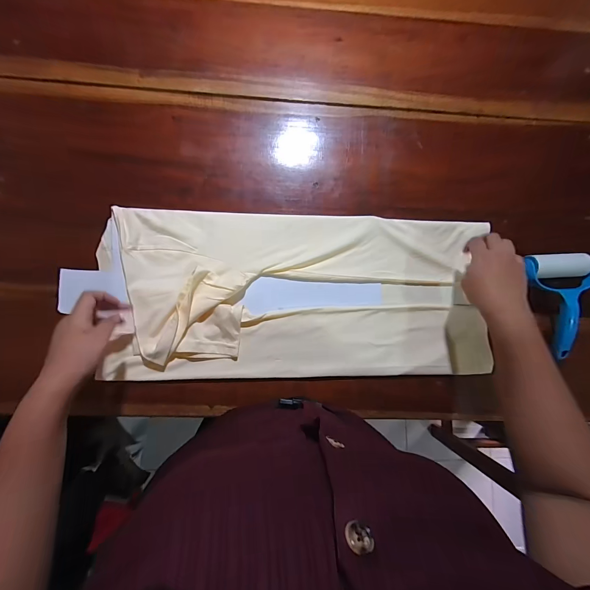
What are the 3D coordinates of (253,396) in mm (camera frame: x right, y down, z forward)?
(-67, 164, 468)

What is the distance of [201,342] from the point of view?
487mm

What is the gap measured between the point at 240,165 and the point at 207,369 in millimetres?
373

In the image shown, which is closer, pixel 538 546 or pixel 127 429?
pixel 538 546

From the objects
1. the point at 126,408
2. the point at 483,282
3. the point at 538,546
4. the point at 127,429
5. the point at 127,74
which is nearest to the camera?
the point at 538,546

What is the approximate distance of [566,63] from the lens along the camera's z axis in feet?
1.907

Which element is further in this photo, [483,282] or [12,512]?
[483,282]

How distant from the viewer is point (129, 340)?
484mm

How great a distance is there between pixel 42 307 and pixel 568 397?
80.3 cm

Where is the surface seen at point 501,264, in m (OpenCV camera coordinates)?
(0.296, -0.043, 0.417)

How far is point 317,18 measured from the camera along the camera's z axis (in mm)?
557

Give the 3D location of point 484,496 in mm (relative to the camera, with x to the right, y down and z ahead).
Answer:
(662, 705, 1017)

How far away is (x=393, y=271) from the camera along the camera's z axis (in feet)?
1.751

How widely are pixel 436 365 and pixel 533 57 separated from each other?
2.090 feet

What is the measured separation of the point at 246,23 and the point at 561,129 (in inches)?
25.17

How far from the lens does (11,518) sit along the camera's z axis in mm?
270

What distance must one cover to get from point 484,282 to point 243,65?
55.9 cm

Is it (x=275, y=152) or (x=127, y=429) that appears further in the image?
(x=127, y=429)

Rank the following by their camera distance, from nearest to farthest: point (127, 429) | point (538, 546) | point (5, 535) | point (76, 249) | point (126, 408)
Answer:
1. point (5, 535)
2. point (538, 546)
3. point (126, 408)
4. point (76, 249)
5. point (127, 429)

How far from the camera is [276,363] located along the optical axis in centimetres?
50.5

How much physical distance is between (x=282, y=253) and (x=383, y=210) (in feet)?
0.682

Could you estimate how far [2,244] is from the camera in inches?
18.97

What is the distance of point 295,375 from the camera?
50.7 cm
